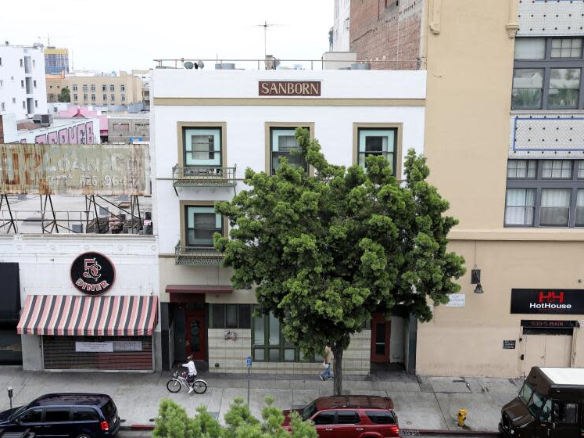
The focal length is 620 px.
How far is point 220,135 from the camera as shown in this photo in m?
22.5

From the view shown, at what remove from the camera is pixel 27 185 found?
2293 cm

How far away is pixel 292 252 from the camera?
17909 millimetres

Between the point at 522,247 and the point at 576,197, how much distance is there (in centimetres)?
270

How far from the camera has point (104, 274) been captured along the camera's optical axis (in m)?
23.2

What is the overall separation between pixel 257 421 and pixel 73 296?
1481cm

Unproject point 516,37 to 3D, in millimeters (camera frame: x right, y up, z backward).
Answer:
(7927, 6425, -22071)

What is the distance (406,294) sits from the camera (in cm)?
1943

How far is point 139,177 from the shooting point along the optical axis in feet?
75.4

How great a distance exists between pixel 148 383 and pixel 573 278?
1632 cm

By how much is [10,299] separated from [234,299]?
8374 mm

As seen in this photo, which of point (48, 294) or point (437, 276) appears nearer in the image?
point (437, 276)

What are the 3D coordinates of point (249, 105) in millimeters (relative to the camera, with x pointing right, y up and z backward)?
(-1514, 4075, -22195)

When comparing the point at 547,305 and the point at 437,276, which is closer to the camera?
the point at 437,276

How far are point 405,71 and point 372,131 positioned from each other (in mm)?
2378

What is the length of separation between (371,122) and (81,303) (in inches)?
501

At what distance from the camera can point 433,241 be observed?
17.7 m

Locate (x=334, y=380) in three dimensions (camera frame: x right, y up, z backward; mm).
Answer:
(1418, -5332, -20514)

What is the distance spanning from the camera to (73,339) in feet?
77.6

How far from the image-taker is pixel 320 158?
60.2 ft

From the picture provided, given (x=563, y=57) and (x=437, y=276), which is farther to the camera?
(x=563, y=57)
